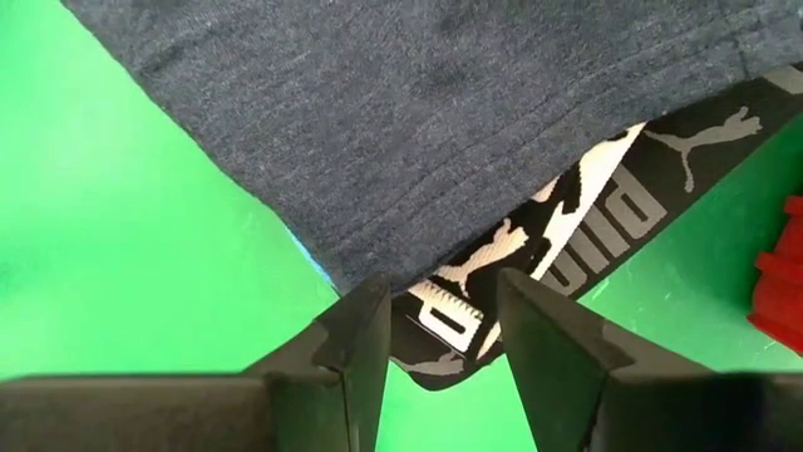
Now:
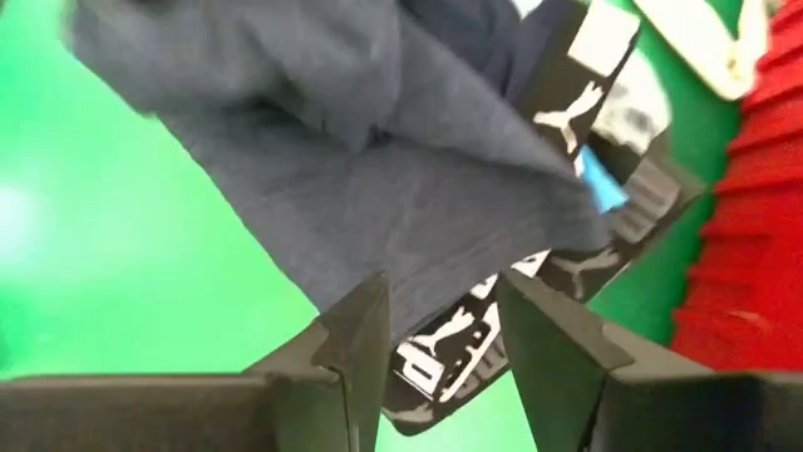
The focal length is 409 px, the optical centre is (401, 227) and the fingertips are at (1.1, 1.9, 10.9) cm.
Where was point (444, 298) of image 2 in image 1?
[480, 217]
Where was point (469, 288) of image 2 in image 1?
[517, 197]
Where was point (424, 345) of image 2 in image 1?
[451, 281]
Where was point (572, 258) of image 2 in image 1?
[678, 132]
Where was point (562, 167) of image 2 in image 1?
out of view
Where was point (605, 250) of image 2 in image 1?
[733, 115]
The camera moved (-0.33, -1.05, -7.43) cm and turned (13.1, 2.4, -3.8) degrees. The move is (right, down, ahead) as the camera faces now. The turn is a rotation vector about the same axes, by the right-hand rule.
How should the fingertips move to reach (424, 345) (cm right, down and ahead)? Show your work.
In image 1: (451, 281)
Lens distortion: small
Corrected for the turn = (451, 281) rotated by (-13.1, -2.4, 3.8) degrees = (429, 383)
Disparity in y = 383 - 345 = 38 px
Pixels from centre = 383 - 227 = 156 px
Depth = (focal length · move down - pixels from centre · move ahead) / disparity = (409 · (-1.05) - 156 · (-7.43)) / 38 = (-429.45 - (-1159.08)) / 38 = 729.63 / 38 = 19.2 cm
Right of the camera = (x - centre x) · depth / focal length = (424 - 401) · 19.2 / 409 = 1.1 cm
Down from the camera = (y - centre y) · depth / focal length = (345 - 227) · 19.2 / 409 = 5.5 cm
From the fingertips = (right, down, depth) - fingertips = (1.1, 5.5, 19.2) - (1.1, 1.9, 10.9) = (0.0, 3.6, 8.3) cm
Between the fingers? no
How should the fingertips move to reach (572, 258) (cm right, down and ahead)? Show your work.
In image 1: (678, 132)
Lens distortion: small
Corrected for the turn = (678, 132) rotated by (-13.1, -2.4, 3.8) degrees = (651, 245)
Disparity in x = 651 - 572 = 79 px
Pixels from centre = 651 - 401 = 250 px
Depth = (focal length · move right - pixels from centre · move ahead) / disparity = (409 · (-0.33) - 250 · (-7.43)) / 79 = (-134.97 - (-1857.5)) / 79 = 1722.53 / 79 = 21.8 cm
Right of the camera = (x - centre x) · depth / focal length = (572 - 401) · 21.8 / 409 = 9.1 cm
Down from the camera = (y - centre y) · depth / focal length = (258 - 227) · 21.8 / 409 = 1.7 cm
From the fingertips = (right, down, depth) - fingertips = (9.1, 1.7, 21.8) - (1.1, 1.9, 10.9) = (8.0, -0.2, 10.9) cm
Between the fingers? no
